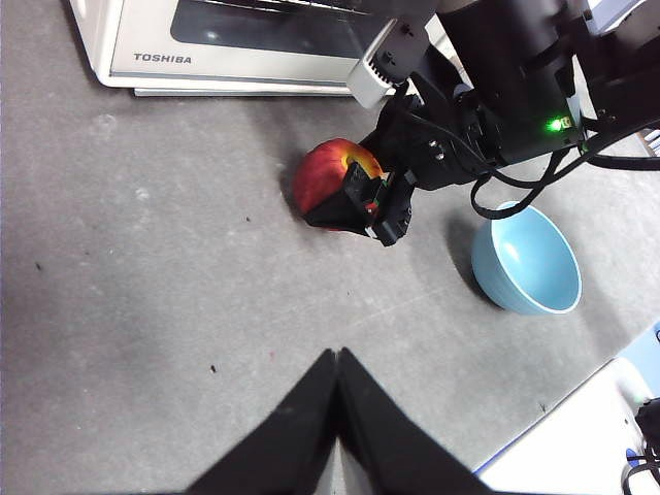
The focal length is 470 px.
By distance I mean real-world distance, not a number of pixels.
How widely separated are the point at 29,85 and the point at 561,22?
35.5 cm

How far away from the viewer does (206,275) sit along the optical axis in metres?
0.342

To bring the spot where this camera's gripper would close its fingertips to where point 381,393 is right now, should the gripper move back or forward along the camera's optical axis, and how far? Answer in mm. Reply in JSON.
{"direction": "back", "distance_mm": 30}

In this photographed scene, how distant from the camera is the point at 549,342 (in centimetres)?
50.3

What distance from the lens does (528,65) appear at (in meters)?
0.271

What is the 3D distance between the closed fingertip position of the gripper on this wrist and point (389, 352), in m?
0.279

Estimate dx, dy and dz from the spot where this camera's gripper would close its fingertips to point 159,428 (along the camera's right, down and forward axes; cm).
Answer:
(-10.9, 7.9, 16.1)

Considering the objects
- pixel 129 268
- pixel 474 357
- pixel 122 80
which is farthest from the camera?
pixel 474 357

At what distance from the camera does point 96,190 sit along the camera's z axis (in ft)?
1.077

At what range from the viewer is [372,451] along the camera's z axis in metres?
0.073

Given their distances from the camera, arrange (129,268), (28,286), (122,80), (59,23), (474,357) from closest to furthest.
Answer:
1. (28,286)
2. (129,268)
3. (122,80)
4. (59,23)
5. (474,357)

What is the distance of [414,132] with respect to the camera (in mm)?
336

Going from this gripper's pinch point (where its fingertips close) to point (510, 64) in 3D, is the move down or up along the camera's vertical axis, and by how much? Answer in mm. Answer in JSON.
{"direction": "up", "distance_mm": 136}

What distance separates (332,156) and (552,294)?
10.90 inches

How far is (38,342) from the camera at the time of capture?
0.892 ft

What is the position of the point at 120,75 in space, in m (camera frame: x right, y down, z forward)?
(-0.154, -0.123, 0.334)

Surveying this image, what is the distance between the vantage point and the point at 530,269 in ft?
1.691

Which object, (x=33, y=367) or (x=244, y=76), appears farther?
(x=244, y=76)

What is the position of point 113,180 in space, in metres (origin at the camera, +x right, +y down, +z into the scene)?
(-0.161, -0.048, 0.338)

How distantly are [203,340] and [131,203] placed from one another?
0.112m

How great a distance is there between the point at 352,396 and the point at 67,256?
0.273 m

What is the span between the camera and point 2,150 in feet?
1.013

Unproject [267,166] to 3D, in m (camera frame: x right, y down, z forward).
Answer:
(-0.062, -0.072, 0.414)

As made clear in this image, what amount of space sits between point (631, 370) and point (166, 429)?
527 millimetres

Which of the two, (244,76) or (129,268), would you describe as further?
(244,76)

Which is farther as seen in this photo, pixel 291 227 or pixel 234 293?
pixel 291 227
